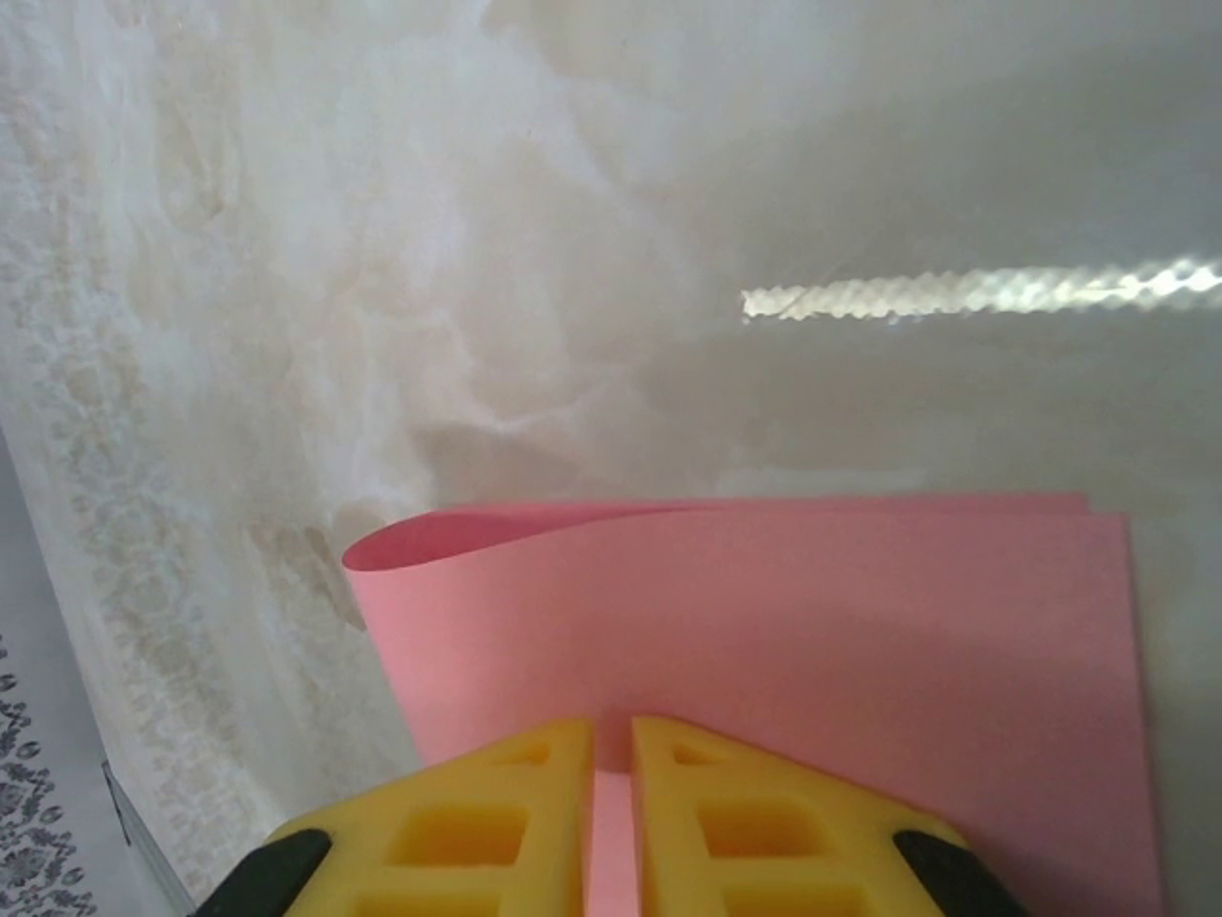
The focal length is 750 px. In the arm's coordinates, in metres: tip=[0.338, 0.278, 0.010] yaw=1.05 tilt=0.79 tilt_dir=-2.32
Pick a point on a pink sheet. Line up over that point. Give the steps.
Pink sheet: pixel (927, 648)
Where the gripper would land: (633, 739)
Offset right in the picture ≈ 0.035 m
Offset up in the picture ≈ 0.028 m
Picture right, in the arm's axes = (cos(yaw), sin(yaw)) = (cos(1.05), sin(1.05)) = (0.498, 0.867)
Picture up, in the arm's axes = (-sin(yaw), cos(yaw)) = (-0.867, 0.498)
Move = offset right * picture right + offset up * picture up = 0.035 * (0.498, 0.867) + 0.028 * (-0.867, 0.498) = (-0.007, 0.044) m
Target = tip + move = (0.338, 0.278) + (-0.007, 0.044) = (0.331, 0.322) m
Length of the move = sqrt((-0.007)^2 + 0.044^2) = 0.045 m
Lined up already (within 0.02 m)? 0.045 >= 0.02, so no
